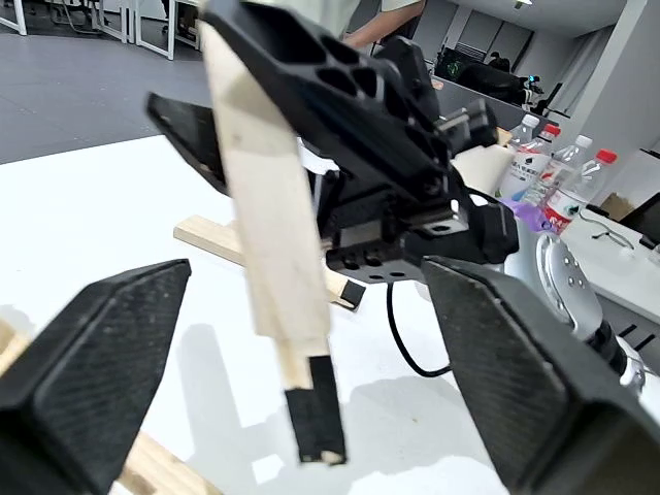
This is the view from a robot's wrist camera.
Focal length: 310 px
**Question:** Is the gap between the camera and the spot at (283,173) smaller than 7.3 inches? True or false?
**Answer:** true

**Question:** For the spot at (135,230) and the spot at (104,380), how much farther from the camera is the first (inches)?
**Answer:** 12.9 inches

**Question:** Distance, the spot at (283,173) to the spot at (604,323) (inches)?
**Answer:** 10.6 inches

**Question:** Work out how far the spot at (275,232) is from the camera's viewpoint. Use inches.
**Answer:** 3.7 inches

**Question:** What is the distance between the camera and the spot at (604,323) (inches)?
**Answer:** 9.1 inches

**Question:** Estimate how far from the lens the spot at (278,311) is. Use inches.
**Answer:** 3.8 inches

